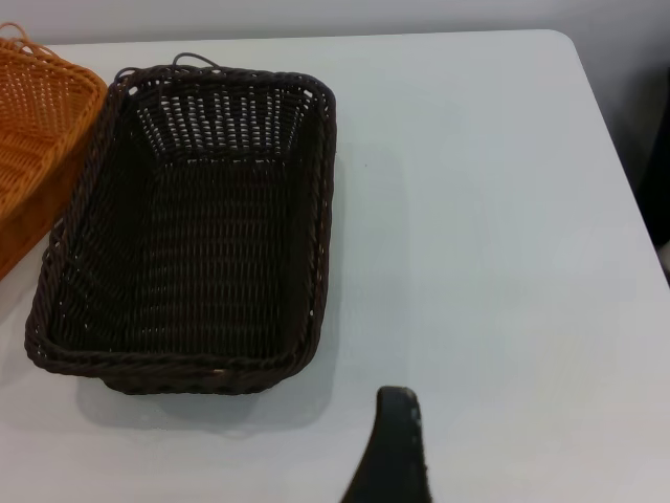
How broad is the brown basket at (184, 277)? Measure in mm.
213 mm
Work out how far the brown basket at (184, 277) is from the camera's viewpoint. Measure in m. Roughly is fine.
0.58 m
